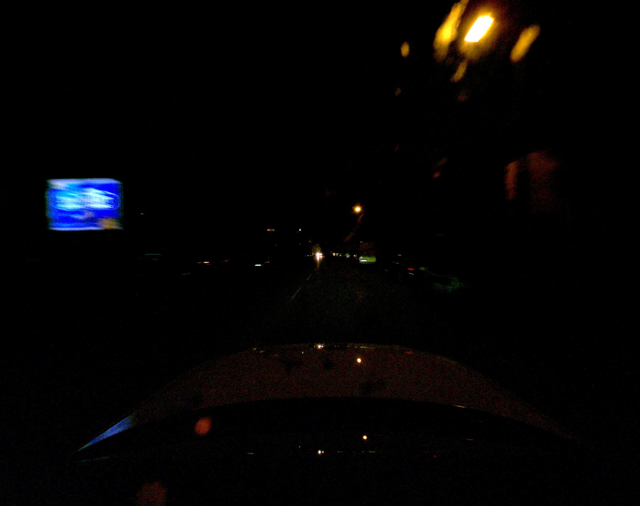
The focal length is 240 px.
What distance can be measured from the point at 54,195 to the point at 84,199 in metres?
1.55

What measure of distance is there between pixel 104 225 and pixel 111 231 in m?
0.57

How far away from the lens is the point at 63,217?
12205 millimetres

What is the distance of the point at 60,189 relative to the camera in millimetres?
12220

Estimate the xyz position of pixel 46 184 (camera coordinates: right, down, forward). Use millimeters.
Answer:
(-14810, -3513, 12736)

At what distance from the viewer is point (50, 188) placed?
12121mm

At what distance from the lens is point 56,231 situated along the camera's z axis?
1203 centimetres

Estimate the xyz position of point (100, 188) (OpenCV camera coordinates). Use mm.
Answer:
(-11301, -3151, 12101)

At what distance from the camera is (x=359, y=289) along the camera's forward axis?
9400 millimetres

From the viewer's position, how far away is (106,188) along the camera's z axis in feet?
39.9

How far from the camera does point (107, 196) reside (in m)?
12.1

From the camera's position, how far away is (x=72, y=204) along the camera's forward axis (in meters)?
12.2

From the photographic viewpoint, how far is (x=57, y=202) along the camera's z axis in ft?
39.9

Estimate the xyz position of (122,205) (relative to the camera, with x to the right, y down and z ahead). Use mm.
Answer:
(-10193, -2273, 12079)
